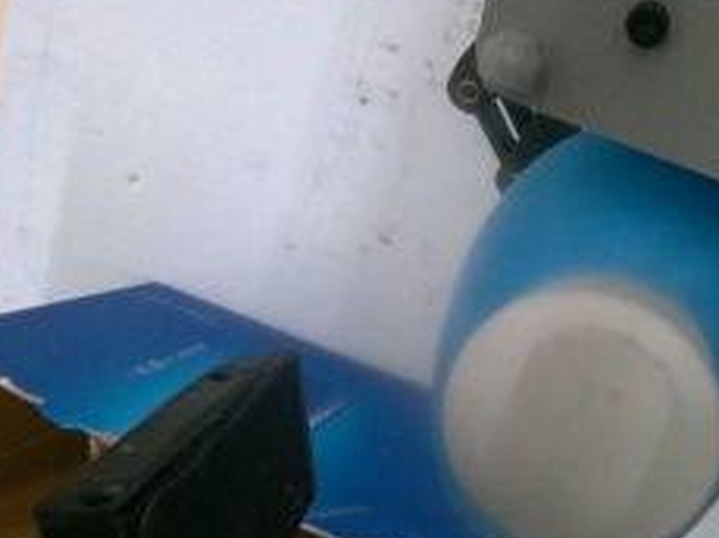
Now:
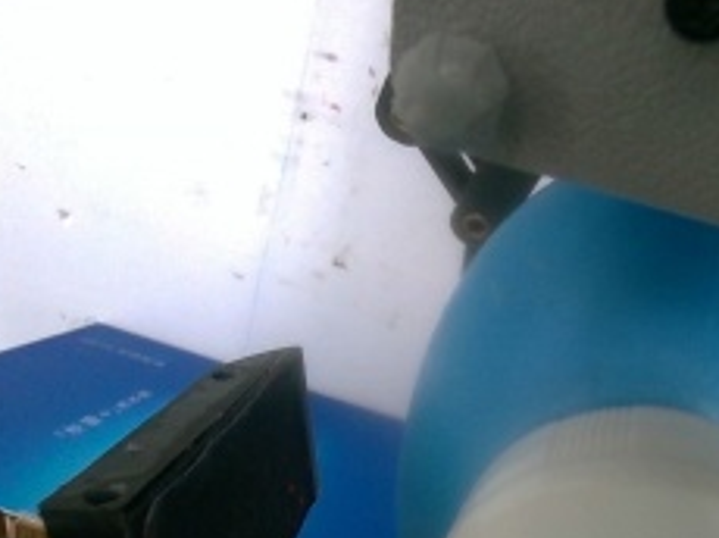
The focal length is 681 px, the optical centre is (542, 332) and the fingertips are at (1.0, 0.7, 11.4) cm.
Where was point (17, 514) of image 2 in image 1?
[101, 435]
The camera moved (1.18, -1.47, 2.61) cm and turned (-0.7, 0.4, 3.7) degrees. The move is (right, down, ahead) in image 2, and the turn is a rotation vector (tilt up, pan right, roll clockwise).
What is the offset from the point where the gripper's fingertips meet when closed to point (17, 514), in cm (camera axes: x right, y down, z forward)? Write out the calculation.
Match in image 1: (101, 435)
Lens distortion: small
With the camera's turn undone = (101, 435) rotated by (0.7, -0.4, -3.7) degrees = (102, 455)
Parallax in x = 102 - 17 = 85 px
Pixels from centre = 102 - 542 = -440 px
Depth = (focal length * move right - pixels from centre * move ahead) / parallax = (681 * 1.18 - (-440) * 2.61) / 85 = (803.58 - (-1148.4)) / 85 = 1951.98 / 85 = 23.0 cm
Right of the camera ≈ -18.0 cm
Down from the camera ≈ 6.2 cm
Offset = (right, down, depth) - fingertips = (-18.0, 6.2, 23.0) - (1.0, 0.7, 11.4) = (-19.0, 5.5, 11.6) cm
Would closing now pinch that exact spot? no
